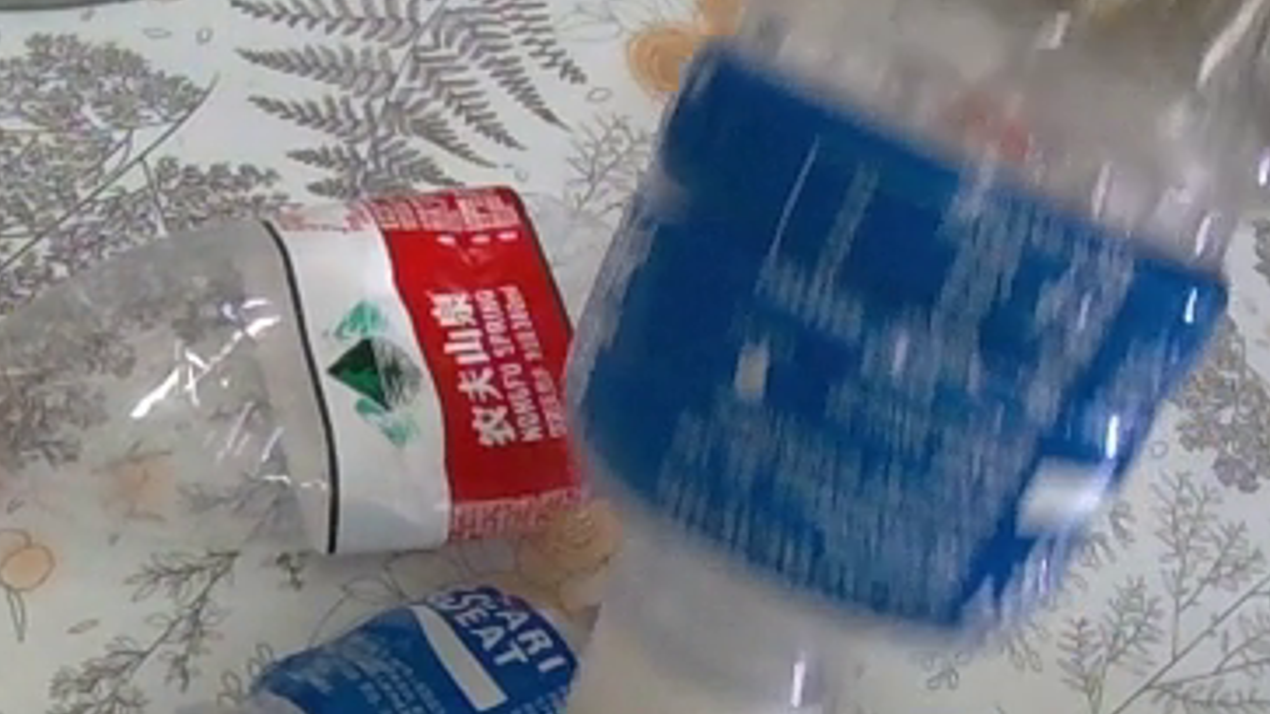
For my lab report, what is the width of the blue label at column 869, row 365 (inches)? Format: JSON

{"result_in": 2.2}

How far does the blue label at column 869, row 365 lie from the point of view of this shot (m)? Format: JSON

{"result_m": 0.128}

